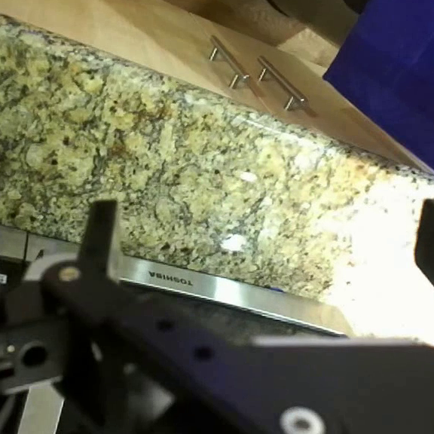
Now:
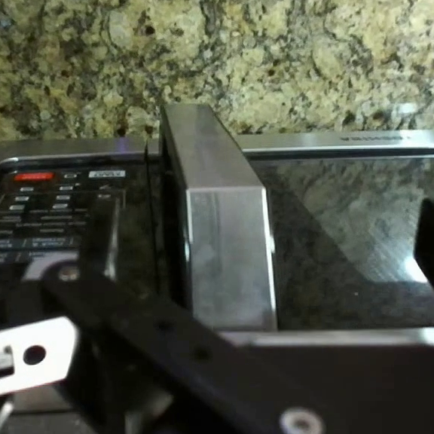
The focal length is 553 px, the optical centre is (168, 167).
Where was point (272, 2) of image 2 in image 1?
[141, 169]
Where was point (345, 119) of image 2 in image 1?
[163, 246]
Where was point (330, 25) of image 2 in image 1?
[172, 192]
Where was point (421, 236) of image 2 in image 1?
on the gripper
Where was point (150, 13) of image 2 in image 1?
[58, 152]
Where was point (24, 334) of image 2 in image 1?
moved
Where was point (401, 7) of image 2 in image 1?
[219, 195]
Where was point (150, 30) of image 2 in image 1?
[54, 162]
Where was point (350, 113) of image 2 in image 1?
[167, 244]
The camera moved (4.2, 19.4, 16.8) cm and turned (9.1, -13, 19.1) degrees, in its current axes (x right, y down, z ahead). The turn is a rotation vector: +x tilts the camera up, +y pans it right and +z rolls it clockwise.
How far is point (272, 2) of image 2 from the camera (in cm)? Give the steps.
Match in image 1: (141, 169)
Lens distortion: small
Corrected for the turn = (141, 169) rotated by (-9.1, 13, -19.1) degrees = (283, 245)
Shift in y = 245 - 2 = 243 px
Pixels from centre = 245 - 167 = 78 px
Depth = (focal length · move down - pixels from centre · move ahead) / shift = (553 · 19.4 - 78 · 16.8) / 243 = (10728.2 - 1310.4) / 243 = 9417.8 / 243 = 38.8 cm
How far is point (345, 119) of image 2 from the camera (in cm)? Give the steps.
Match in image 1: (163, 246)
Lens distortion: small
Corrected for the turn = (163, 246) rotated by (-9.1, 13, -19.1) degrees = (334, 316)
Shift in y = 316 - 119 = 197 px
Pixels from centre = 316 - 167 = 149 px
Depth = (focal length · move down - pixels from centre · move ahead) / shift = (553 · 19.4 - 149 · 16.8) / 197 = (10728.2 - 2503.2) / 197 = 8225 / 197 = 41.8 cm
